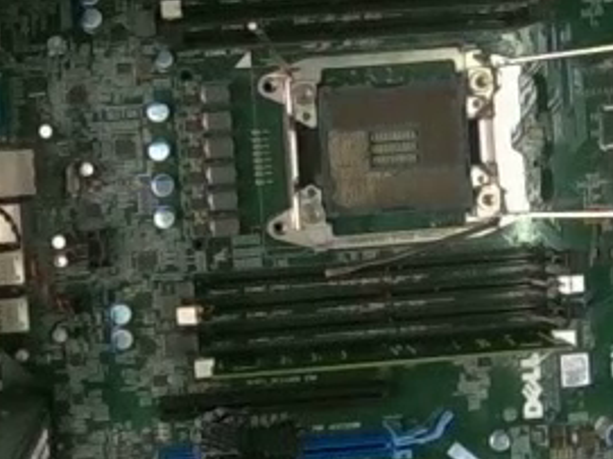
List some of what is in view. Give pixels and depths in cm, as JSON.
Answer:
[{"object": "square silver processor socket", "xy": [383, 143], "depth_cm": 35.6}, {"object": "green motherboard", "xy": [134, 154], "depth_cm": 34.3}]

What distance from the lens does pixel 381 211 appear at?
0.36 metres

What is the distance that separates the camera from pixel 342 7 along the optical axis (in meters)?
0.35

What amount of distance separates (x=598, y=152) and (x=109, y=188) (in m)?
0.20

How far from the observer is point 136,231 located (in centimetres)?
34.7

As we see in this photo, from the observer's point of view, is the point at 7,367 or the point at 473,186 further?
the point at 473,186

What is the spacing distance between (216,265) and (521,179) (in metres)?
0.12

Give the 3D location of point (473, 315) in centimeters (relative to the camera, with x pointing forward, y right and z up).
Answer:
(36.4, 6.5, -3.4)

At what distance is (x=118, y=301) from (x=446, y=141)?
14.4 centimetres

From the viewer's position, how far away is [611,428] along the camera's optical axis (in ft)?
1.24

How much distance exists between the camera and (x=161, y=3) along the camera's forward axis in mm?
326

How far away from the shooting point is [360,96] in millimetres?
353

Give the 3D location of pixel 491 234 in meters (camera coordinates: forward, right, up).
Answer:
(0.366, 0.073, -0.001)

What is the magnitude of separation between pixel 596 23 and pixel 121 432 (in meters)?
0.25

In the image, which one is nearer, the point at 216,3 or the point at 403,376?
the point at 216,3

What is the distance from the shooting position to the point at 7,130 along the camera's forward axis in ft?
1.09

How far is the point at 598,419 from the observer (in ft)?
1.24
